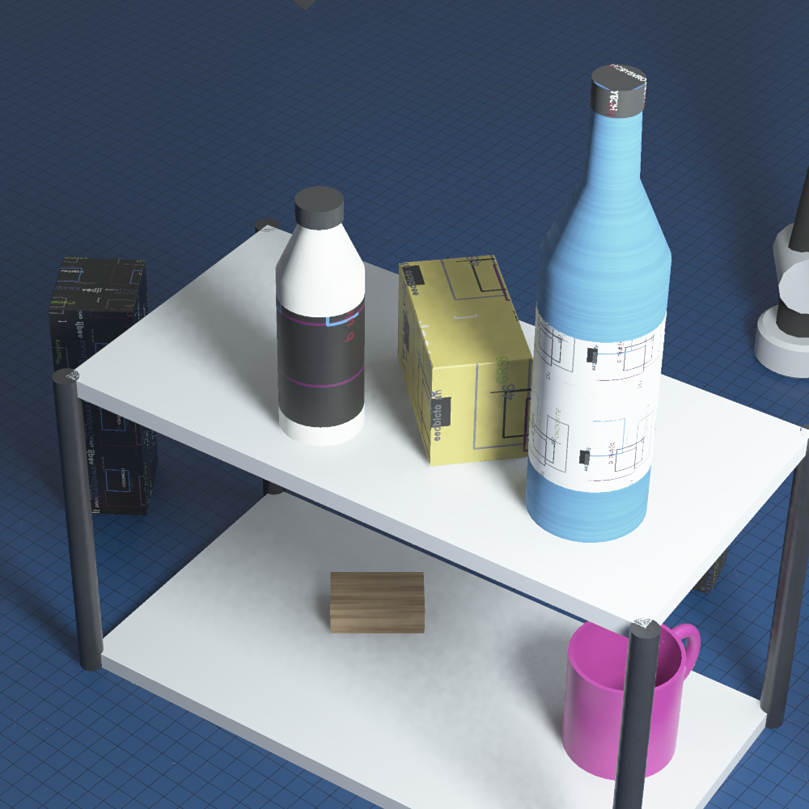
3D distance between the block seen at (377, 603) and the surface at (688, 806): 0.28 metres
further back: the bottle seen at (320, 324) or the block seen at (377, 603): The block
the mug seen at (603, 705)-the surface at (509, 201) closer to camera: The mug seen at (603, 705)
lens-to-surface at (441, 564) distance: 1.78 metres
depth to the surface at (688, 806): 1.58 metres
the surface at (783, 609) depth: 1.59 metres
